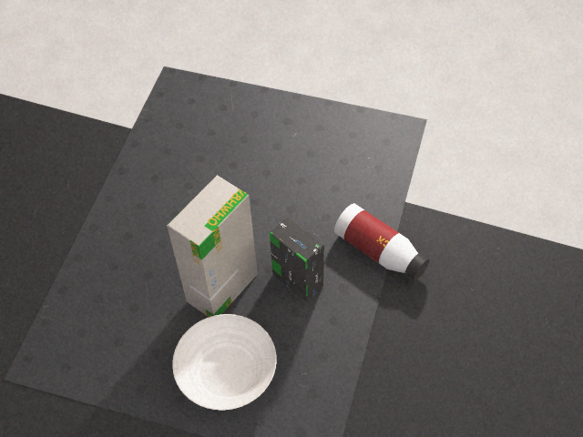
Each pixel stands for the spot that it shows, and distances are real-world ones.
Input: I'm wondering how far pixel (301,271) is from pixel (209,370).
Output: 5.8 in
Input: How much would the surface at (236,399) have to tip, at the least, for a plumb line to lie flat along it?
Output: 43°
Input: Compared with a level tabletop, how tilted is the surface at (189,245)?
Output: 89°
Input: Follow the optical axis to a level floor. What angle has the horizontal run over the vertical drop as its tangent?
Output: 34°
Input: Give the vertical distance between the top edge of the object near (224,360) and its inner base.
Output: 1.2 in
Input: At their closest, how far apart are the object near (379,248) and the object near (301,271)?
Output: 2.2 in
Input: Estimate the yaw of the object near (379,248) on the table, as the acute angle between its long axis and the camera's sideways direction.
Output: 41°
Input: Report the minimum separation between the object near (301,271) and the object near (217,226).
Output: 0.7 in
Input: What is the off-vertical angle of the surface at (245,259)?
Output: 0°
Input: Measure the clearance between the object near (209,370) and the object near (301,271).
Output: 2.7 in
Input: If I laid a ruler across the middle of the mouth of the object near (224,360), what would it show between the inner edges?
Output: 4.3 in
